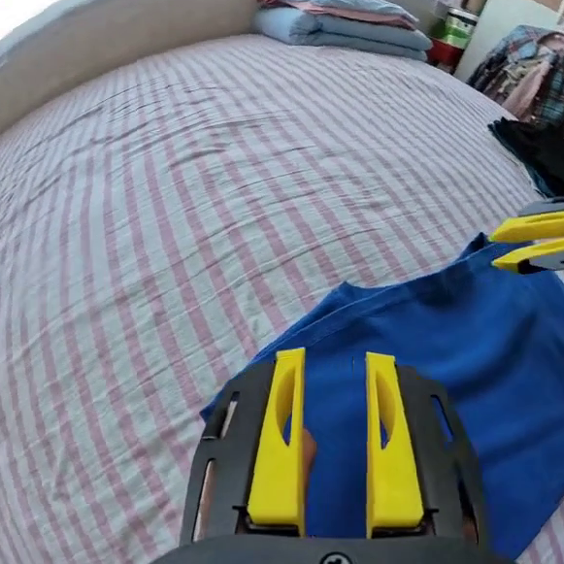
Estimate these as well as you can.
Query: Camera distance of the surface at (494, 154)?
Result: 21 inches.
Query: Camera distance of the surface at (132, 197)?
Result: 15 inches.
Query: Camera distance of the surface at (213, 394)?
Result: 10 inches.
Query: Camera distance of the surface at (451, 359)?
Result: 10 inches.
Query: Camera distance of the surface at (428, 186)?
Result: 16 inches.
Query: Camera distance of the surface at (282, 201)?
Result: 15 inches.
